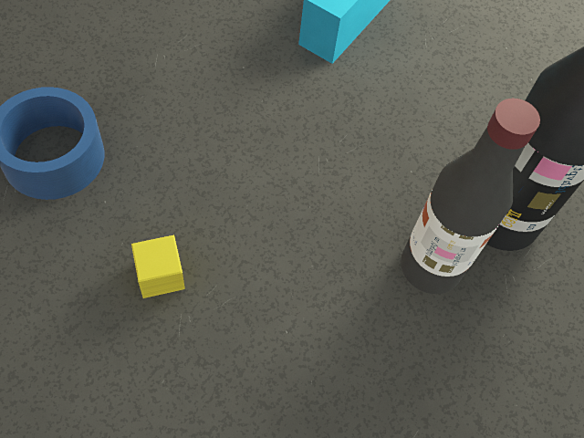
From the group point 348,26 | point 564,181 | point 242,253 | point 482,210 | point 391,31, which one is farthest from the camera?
point 391,31

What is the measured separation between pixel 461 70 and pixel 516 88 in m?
0.064

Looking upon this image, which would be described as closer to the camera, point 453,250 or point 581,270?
point 453,250

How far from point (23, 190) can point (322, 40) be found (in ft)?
1.136

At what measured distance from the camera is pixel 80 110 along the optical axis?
665mm

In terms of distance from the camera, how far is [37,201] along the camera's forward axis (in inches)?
26.34

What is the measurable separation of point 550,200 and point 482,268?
104 mm

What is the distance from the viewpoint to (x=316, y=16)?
739 millimetres

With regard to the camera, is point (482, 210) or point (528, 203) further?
point (528, 203)

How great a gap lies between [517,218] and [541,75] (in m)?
0.141

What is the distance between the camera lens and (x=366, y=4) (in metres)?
0.766

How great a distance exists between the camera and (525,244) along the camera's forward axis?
2.206 ft

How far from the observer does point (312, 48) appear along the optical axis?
0.781 m

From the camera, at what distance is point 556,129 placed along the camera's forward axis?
52.4cm

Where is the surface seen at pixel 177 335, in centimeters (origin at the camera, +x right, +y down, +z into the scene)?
(-10.0, 10.2, 61.5)

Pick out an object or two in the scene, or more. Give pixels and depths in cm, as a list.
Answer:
- cube (158, 266): 60.4 cm

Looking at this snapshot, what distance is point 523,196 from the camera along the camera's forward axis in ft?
1.969

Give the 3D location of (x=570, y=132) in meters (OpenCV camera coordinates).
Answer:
(0.206, -0.064, 0.519)
